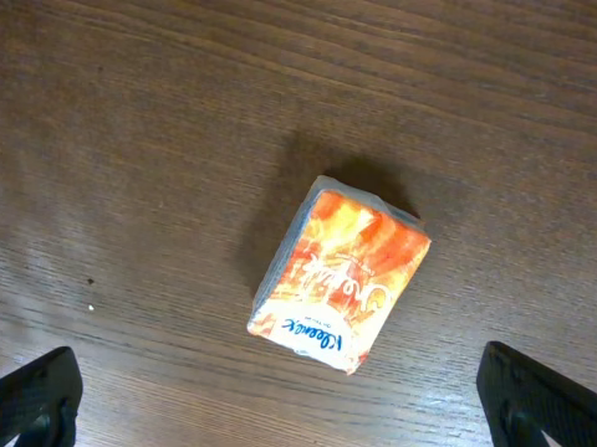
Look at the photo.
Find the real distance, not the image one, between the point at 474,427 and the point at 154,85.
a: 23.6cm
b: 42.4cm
a
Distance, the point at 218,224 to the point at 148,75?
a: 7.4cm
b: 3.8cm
a
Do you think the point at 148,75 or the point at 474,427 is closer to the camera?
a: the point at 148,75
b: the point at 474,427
a
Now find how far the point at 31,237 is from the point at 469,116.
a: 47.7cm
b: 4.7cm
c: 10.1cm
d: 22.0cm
d
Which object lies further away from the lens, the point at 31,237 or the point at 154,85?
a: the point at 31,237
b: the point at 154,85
a
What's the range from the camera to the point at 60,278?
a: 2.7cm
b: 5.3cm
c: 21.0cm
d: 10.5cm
c
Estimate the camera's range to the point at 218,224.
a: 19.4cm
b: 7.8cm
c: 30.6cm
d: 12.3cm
a
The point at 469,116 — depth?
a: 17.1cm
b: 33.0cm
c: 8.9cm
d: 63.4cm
a
